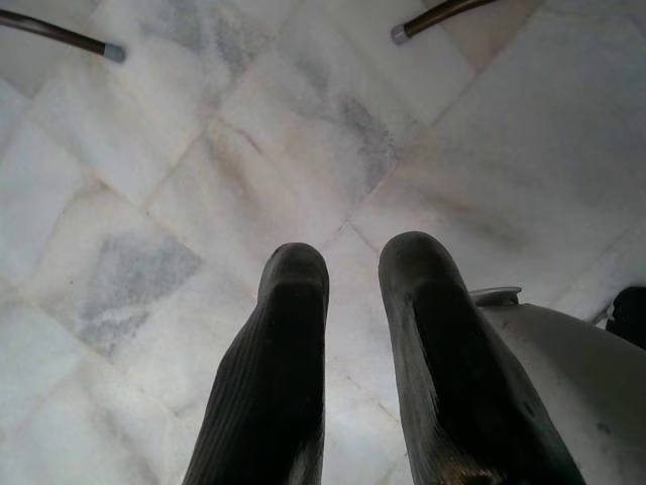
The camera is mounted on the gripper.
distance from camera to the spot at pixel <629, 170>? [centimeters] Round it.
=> Approx. 60 centimeters
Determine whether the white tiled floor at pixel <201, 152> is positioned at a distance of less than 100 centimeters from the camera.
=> Yes
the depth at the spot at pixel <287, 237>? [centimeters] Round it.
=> Approx. 66 centimeters
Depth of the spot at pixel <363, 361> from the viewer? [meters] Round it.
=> Approx. 0.65 meters
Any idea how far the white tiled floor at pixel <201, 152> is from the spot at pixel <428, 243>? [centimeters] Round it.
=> Approx. 63 centimeters
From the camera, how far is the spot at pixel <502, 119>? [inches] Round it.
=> Approx. 24 inches
